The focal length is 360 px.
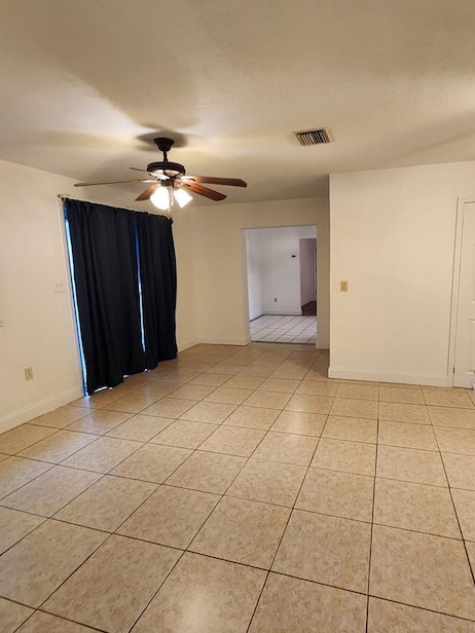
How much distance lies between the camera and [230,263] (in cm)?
635

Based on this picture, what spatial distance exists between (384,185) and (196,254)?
353 centimetres

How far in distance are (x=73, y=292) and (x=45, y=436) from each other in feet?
5.25

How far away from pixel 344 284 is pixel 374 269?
379mm

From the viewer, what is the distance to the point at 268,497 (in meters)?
2.23

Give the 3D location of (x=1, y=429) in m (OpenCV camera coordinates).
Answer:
(-2.13, 1.04, 3.45)

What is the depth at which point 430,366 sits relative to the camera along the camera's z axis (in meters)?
3.99

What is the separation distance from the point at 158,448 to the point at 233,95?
2.57 meters

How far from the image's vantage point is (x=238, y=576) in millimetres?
1686

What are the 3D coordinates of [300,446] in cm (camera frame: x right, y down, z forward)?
(52, 105, 283)

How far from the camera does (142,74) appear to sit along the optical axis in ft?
6.38

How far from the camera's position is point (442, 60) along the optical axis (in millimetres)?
1749

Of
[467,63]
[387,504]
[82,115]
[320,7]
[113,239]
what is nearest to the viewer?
[320,7]

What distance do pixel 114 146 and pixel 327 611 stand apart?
11.0ft

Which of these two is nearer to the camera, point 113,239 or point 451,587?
point 451,587

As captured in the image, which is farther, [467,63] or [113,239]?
[113,239]

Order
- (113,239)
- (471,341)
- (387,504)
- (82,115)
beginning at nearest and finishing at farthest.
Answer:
1. (387,504)
2. (82,115)
3. (471,341)
4. (113,239)

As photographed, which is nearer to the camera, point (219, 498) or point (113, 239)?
point (219, 498)

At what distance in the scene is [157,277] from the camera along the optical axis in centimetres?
544

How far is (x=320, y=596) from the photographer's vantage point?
1542 millimetres

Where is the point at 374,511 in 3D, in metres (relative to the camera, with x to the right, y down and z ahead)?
(0.82, 1.16, 2.04)

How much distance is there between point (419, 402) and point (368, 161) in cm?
251

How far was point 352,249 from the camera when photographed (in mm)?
4155
